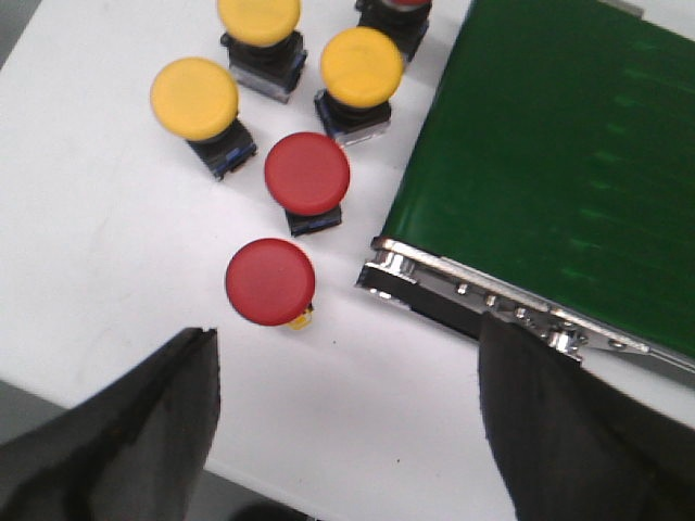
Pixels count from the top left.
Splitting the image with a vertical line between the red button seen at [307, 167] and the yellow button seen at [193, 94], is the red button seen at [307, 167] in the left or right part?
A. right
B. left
A. right
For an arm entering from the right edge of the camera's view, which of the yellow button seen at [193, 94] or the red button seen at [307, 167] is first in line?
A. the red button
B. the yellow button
A. the red button
